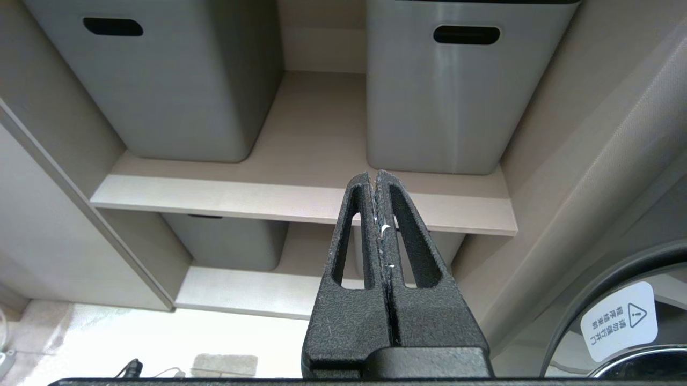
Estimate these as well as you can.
Where in the image can you see any shelves?
Answer:
(x=300, y=199)
Could you check if point (x=625, y=362) is closer to the camera than 43 cm?
Answer:
Yes.
I'd like to know the distance between point (x=476, y=193) and point (x=632, y=34).
Answer:
~30.1 cm.
